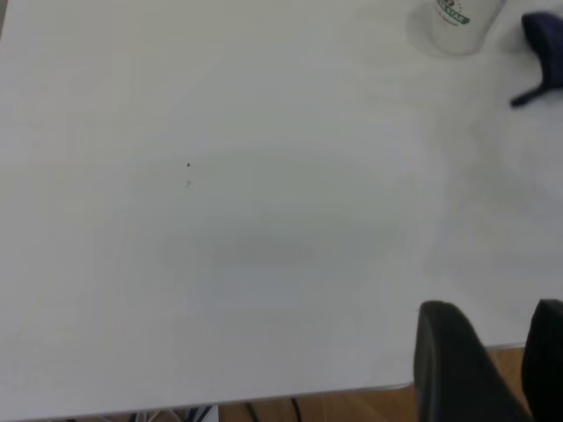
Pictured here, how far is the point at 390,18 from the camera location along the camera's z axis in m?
0.64

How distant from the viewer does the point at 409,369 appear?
0.46m

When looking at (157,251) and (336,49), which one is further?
(336,49)

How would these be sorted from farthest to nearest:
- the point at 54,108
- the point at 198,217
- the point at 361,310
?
1. the point at 54,108
2. the point at 198,217
3. the point at 361,310

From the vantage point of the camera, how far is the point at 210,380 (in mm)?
465

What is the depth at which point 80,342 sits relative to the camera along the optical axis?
482 millimetres

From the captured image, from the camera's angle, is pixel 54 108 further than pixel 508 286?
Yes

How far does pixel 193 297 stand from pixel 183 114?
0.21 meters

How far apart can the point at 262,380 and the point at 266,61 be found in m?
0.35

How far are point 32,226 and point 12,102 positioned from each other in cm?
15.8

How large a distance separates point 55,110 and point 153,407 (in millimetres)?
337

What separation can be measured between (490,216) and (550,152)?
0.10 meters

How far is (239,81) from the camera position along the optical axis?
602 millimetres

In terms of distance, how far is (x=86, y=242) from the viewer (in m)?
0.52

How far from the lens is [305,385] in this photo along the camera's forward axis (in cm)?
46.1

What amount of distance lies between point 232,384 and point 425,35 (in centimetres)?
43.8

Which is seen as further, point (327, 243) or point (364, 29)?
point (364, 29)

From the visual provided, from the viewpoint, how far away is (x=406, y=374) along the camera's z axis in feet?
1.52

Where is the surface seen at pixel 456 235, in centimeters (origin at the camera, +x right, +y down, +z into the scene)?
(16.1, 1.7, 51.7)

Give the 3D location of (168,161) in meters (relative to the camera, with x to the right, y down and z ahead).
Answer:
(-0.123, -0.058, 0.559)

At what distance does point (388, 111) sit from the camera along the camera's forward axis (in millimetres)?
580

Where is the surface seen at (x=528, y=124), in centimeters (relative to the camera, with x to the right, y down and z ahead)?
(25.1, -9.7, 56.9)

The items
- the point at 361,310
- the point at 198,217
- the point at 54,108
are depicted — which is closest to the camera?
the point at 361,310
